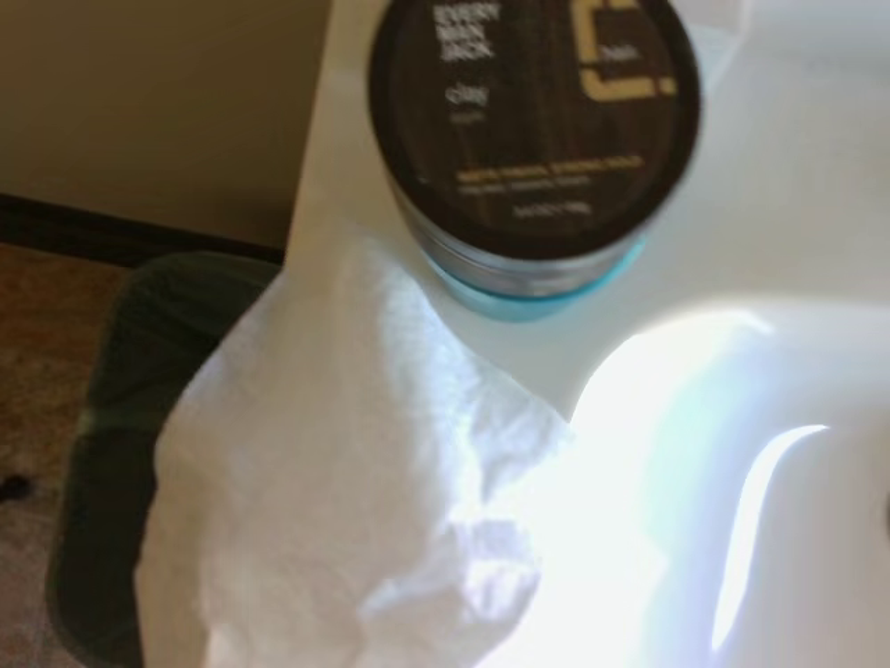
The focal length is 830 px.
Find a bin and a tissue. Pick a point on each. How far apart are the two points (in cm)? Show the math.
Bin: at (118, 405), depth ≈ 77.8 cm
Tissue: at (349, 486), depth ≈ 26.3 cm
Difference in the image plane ≈ 27.9 cm
Depth difference = 77.8 - 26.3 = 51.5 cm
Straight-line distance = √(difference in the image plane² + depth difference²) = √(27.9² + 51.5²) = 58.6 cm
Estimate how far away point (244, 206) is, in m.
0.857
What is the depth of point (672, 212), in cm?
30.2
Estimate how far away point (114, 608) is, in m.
0.776
